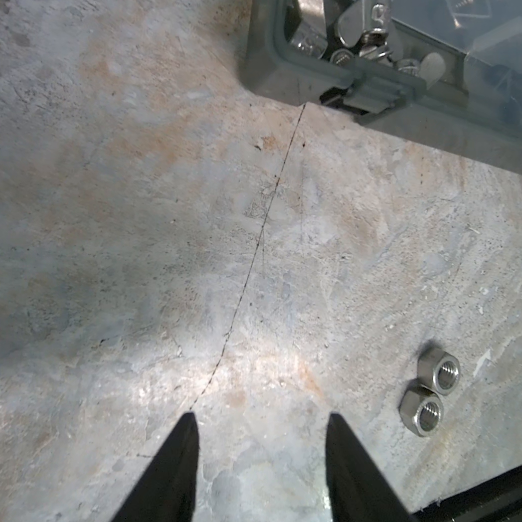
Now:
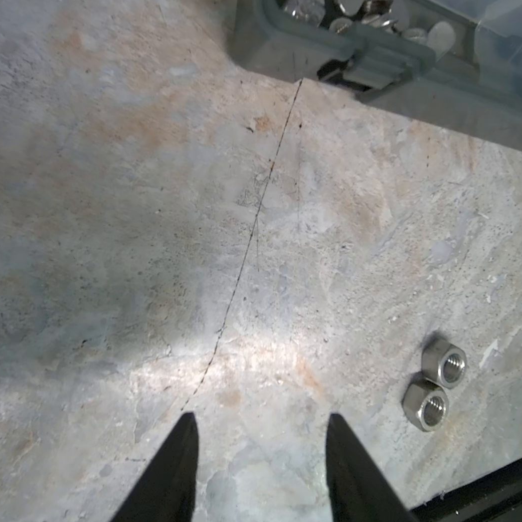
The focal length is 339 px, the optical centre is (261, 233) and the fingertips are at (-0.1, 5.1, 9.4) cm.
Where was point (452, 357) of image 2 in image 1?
[446, 365]
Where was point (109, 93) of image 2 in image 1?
[132, 113]
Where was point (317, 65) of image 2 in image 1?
[320, 91]
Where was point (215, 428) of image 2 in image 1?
[221, 427]
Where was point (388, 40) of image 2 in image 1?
[383, 71]
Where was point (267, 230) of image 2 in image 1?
[272, 241]
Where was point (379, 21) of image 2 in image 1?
[375, 52]
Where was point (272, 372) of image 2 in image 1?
[275, 375]
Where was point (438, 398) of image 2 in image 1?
[433, 404]
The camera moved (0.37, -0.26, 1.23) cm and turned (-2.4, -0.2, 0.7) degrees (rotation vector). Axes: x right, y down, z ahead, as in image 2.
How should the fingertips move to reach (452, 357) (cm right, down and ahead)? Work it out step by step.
Same point in image 1: (446, 365)
Lens distortion: small, but non-square pixels can throw off triangulation
Estimated depth ≈ 20.6 cm
Right of the camera ≈ 11.6 cm
Down from the camera ≈ 7.0 cm
Offset = (right, down, depth) - fingertips = (11.6, 7.0, 20.6) - (-0.1, 5.1, 9.4) = (11.7, 1.9, 11.2) cm
Between the fingers? no
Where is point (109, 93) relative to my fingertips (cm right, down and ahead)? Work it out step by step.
Same point in image 1: (132, 113)
Lens distortion: small
Corrected for the turn = (132, 113) rotated by (2.4, 0.2, -0.7) degrees = (130, 99)
Parallax in x = 130 - 109 = 21 px
Pixels from centre = 130 - 261 = -131 px
Depth = (focal length · move right - pixels from centre · move ahead) / parallax = (339 · 0.37 - (-131) · 1.23) / 21 = (125.43 - (-161.13)) / 21 = 286.56 / 21 = 13.6 cm
Right of the camera ≈ -6.1 cm
Down from the camera ≈ -5.3 cm
Offset = (right, down, depth) - fingertips = (-6.1, -5.3, 13.6) - (-0.1, 5.1, 9.4) = (-6.0, -10.4, 4.2) cm
Between the fingers? no
